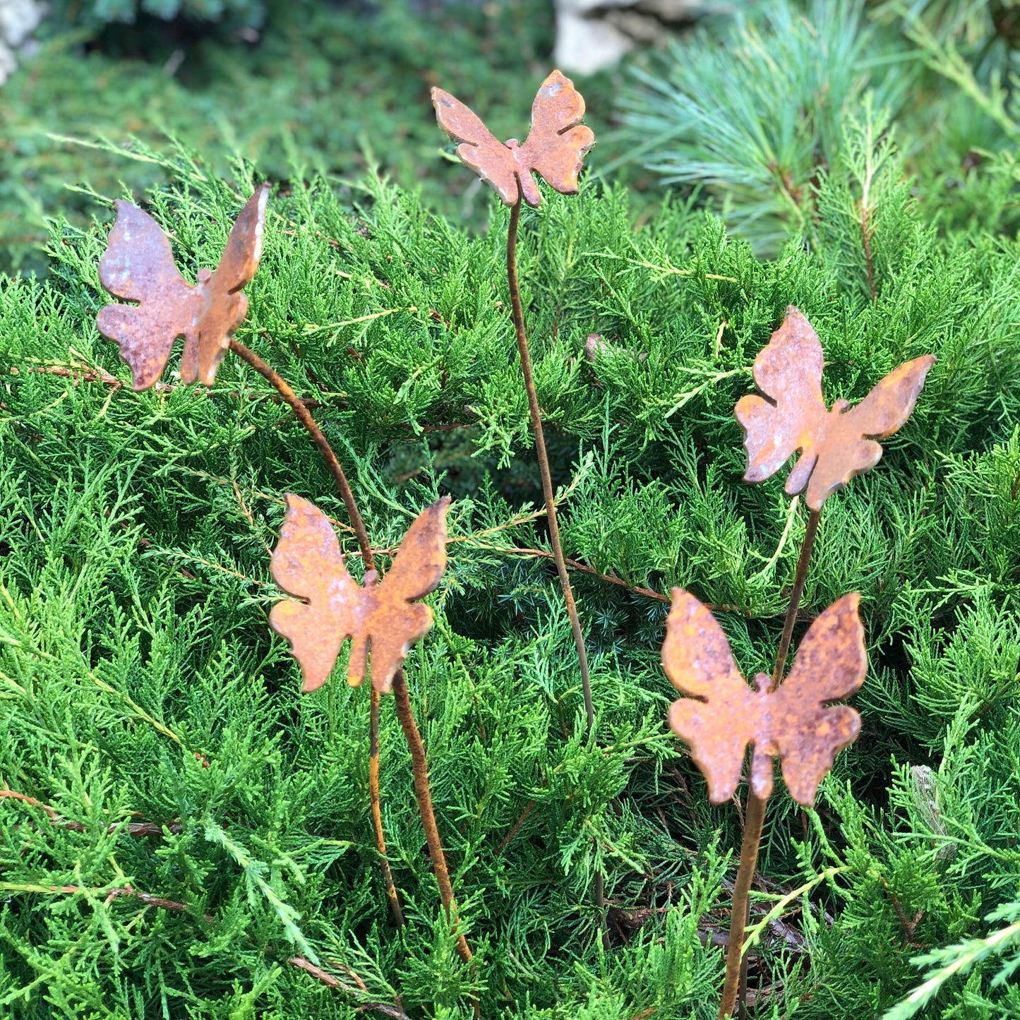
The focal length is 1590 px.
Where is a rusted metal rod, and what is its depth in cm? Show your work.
Position in the image: (553, 519)
Edges: (512, 208), (604, 942)
Size in the image = sqrt((604 - 512)^2 + (942 - 208)^2) = 740 px
Physical size ≈ 33.7 cm
Distance = focal length * physical size / size in the image = 1590 * 33.7 / 740 = 72.4 cm
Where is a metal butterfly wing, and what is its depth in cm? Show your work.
Position in the image: (812, 698)
Edges: (790, 793), (853, 591)
Size in the image = sqrt((853 - 790)^2 + (793 - 591)^2) = 212 px
Physical size ≈ 8.3 cm
Distance = focal length * physical size / size in the image = 1590 * 8.3 / 212 = 62.3 cm
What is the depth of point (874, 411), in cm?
65.3
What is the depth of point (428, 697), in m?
0.813
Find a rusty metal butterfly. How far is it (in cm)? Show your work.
Position in the image: (760, 708)
Edges: (674, 685), (856, 712)
Size in the image = sqrt((856 - 674)^2 + (712 - 685)^2) = 184 px
Physical size ≈ 7.2 cm
Distance = focal length * physical size / size in the image = 1590 * 7.2 / 184 = 62.2 cm
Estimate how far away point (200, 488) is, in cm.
91.4
